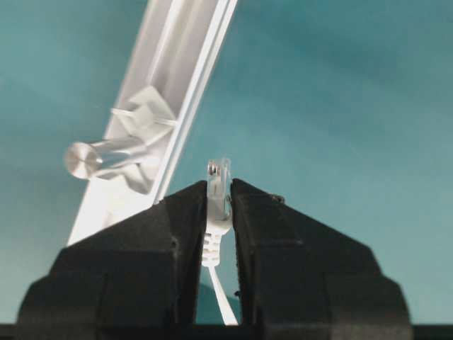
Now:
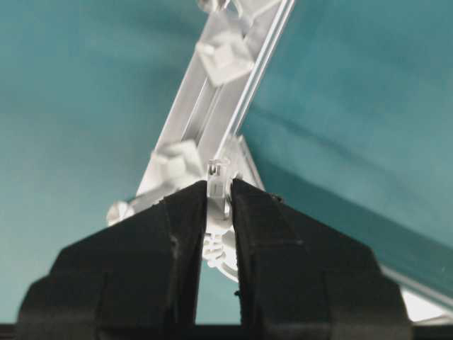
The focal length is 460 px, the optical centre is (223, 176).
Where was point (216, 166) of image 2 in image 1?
moved
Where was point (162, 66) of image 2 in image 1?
[67, 179]
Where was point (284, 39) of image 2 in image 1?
[188, 153]
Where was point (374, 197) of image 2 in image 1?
hidden
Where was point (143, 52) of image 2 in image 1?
[47, 165]
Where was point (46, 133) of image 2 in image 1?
out of view
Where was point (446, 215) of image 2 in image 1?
hidden
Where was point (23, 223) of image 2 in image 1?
out of view
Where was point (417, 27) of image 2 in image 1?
[314, 143]
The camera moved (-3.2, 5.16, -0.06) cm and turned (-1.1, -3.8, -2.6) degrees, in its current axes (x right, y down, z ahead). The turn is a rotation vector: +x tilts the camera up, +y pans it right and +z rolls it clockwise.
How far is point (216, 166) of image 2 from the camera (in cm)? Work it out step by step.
In image 1: it moved, so can't triangulate
Depth ≈ 15.9 cm
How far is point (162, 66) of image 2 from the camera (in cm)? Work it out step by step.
In image 1: (67, 179)
Lens distortion: small
Corrected for the turn = (67, 179) rotated by (1.1, 3.8, 2.6) degrees = (101, 164)
Parallax in y = 164 - 66 = 98 px
Pixels from centre = 164 - 176 = -12 px
Depth = (focal length × move down - pixels from centre × move ahead) / parallax = (460 × 5.16 - (-12) × (-0.06)) / 98 = (2373.6 - 0.72) / 98 = 2372.88 / 98 = 24.2 cm
